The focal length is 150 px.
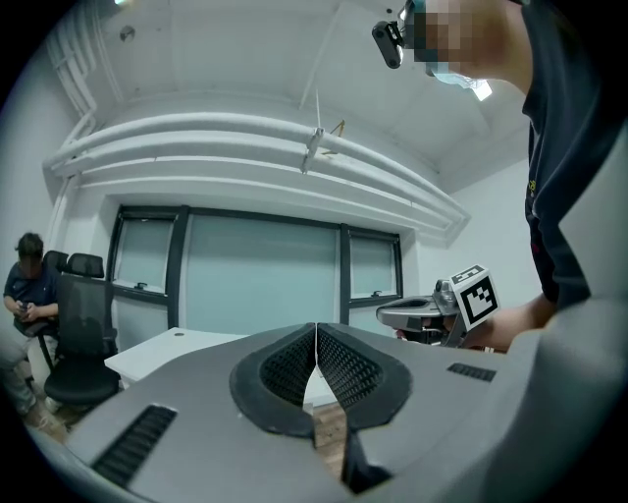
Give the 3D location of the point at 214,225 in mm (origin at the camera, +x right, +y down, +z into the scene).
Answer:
(-1005, -249, 1302)

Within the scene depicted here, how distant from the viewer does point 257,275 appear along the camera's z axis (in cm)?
137.2

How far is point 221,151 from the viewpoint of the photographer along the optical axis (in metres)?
0.836

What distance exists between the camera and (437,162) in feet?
7.173

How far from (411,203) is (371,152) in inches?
41.14

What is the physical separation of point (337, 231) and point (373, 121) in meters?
1.752

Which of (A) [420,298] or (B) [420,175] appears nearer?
(A) [420,298]

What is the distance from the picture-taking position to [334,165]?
1057mm

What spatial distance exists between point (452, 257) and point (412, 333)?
2.769 meters

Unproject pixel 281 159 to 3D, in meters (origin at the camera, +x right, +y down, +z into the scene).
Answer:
(-0.252, -0.674, 0.984)

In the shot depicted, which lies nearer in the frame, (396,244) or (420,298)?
(420,298)

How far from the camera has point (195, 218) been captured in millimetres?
1245

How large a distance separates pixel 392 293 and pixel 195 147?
2.581m

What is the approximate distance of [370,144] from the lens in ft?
5.393

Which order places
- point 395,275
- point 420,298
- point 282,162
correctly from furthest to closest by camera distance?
point 395,275 > point 282,162 > point 420,298

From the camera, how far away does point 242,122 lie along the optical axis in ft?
2.143

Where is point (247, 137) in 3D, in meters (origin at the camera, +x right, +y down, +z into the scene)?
(-0.503, -0.847, 0.890)

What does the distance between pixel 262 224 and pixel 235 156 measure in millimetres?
706

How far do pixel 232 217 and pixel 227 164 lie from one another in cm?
52.4

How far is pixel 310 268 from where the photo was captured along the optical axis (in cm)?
155.8

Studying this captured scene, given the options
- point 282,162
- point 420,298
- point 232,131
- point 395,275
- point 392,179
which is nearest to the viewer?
point 420,298

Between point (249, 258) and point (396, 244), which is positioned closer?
point (249, 258)

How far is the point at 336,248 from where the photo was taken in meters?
1.700
